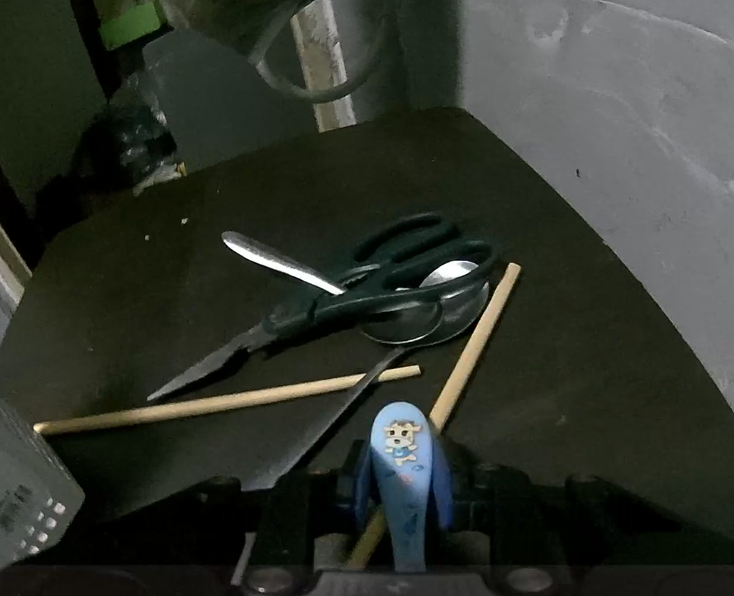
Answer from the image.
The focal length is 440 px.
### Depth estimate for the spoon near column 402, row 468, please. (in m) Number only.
0.11

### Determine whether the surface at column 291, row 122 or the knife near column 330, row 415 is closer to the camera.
knife near column 330, row 415

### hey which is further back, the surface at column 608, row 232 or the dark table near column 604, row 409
surface at column 608, row 232

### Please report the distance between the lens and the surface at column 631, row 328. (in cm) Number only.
19

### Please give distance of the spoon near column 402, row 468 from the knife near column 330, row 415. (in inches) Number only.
3

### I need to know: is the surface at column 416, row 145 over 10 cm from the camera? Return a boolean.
true

